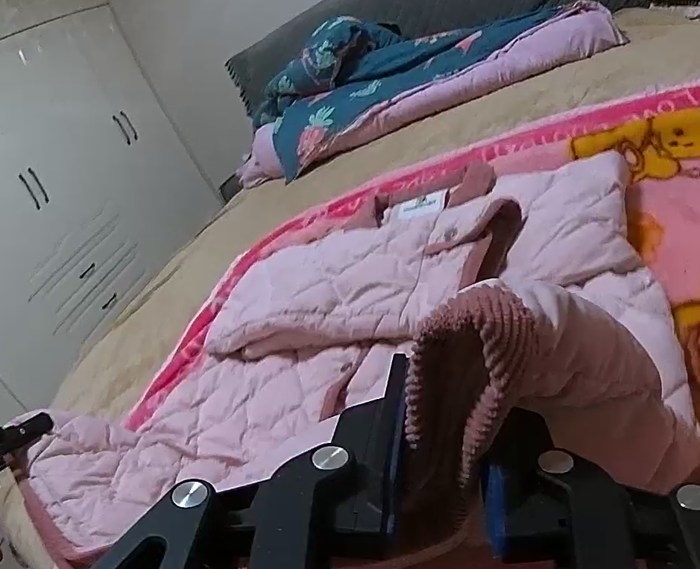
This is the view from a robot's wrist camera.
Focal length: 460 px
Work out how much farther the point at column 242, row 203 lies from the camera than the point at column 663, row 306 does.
~1.51 m
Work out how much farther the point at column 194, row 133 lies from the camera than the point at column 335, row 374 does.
~2.48 m
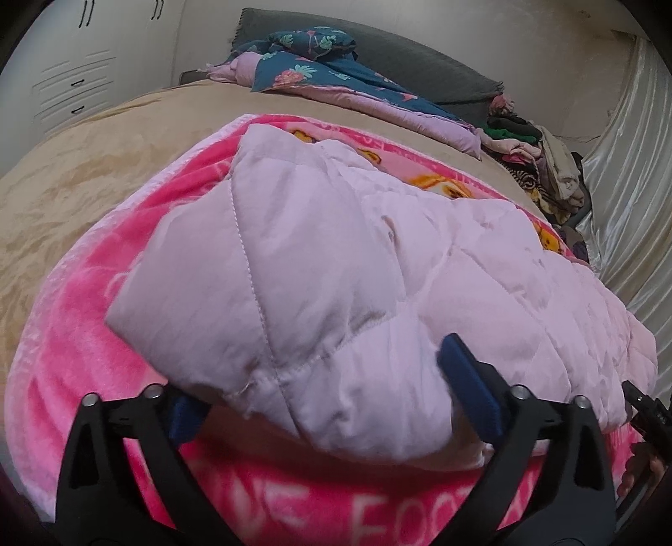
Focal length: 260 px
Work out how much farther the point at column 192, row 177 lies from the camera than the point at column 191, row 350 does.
~0.22 m
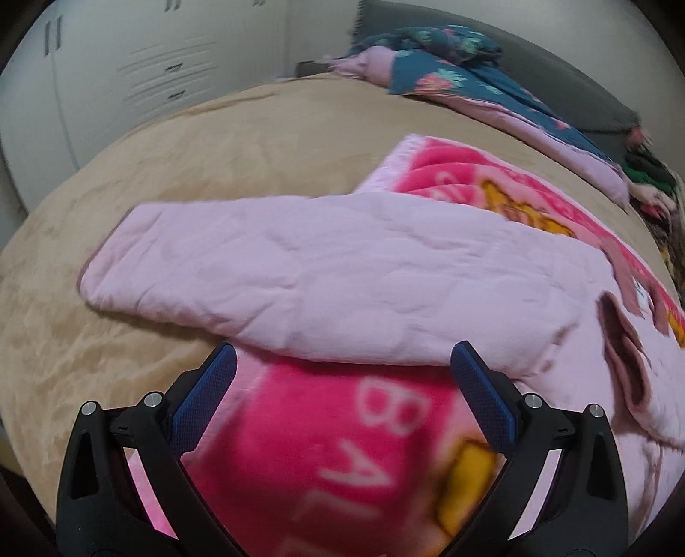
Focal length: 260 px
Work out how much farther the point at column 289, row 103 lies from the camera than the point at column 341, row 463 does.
~0.50 m
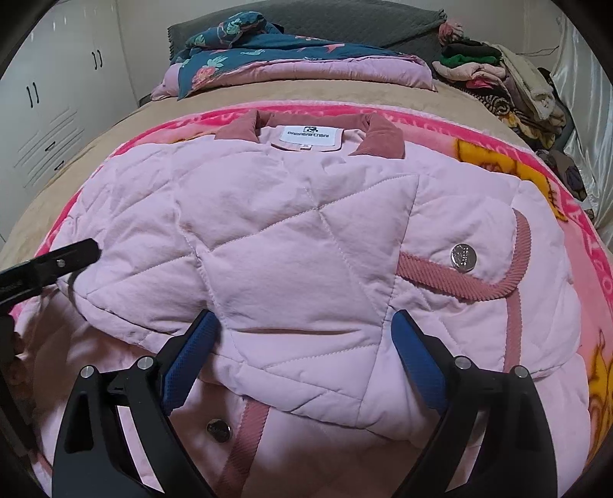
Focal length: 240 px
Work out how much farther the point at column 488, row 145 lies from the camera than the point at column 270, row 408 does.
~0.26 m
